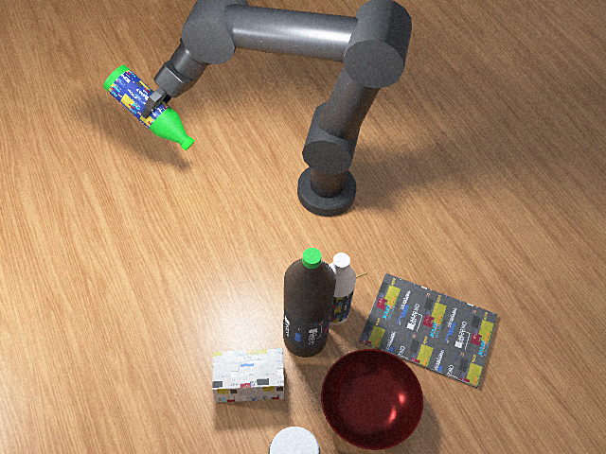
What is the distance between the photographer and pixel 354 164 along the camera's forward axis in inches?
59.12

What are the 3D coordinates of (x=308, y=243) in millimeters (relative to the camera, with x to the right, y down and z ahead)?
(12, 36, 1371)

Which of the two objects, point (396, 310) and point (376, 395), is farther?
point (396, 310)

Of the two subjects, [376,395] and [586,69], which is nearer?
[376,395]

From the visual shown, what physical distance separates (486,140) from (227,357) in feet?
2.819

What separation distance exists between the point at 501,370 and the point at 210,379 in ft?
1.859

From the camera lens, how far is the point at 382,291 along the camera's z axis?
51.11 inches

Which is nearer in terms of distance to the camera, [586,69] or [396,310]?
[396,310]

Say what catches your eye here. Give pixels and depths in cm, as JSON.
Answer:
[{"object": "box", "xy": [248, 375], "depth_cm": 112.6}, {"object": "book", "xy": [430, 329], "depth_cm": 125.3}, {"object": "bottle", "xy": [136, 101], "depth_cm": 131.5}]

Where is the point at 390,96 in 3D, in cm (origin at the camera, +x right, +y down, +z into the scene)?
(23.0, -34.5, 163.6)

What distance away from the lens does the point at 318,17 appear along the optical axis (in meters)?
1.085

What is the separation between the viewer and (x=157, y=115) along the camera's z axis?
1.320 meters

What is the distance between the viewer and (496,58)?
173.5cm

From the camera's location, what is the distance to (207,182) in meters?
1.457

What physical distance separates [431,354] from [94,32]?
1.239 metres

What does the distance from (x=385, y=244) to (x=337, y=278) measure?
0.279 meters

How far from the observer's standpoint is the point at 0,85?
1.605 m

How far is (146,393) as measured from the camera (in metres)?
1.176
